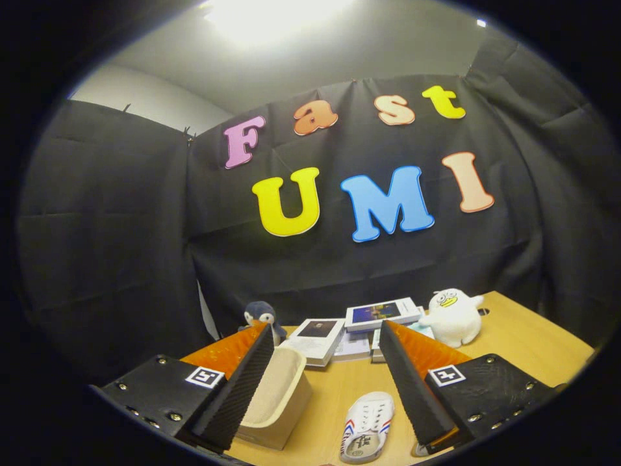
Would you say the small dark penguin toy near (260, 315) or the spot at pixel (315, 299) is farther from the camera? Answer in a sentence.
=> The spot at pixel (315, 299) lies farther out.
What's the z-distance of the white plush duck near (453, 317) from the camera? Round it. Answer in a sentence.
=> The white plush duck near (453, 317) sits about 17 in away.
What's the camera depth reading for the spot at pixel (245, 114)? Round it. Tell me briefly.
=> Roughly 44 in from the viewpoint.
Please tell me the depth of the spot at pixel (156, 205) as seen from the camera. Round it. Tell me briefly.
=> Roughly 37 in.
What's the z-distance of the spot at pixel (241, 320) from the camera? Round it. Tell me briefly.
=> 42 in from the camera.
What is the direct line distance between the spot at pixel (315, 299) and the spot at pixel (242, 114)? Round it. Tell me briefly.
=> Just about 52 in.
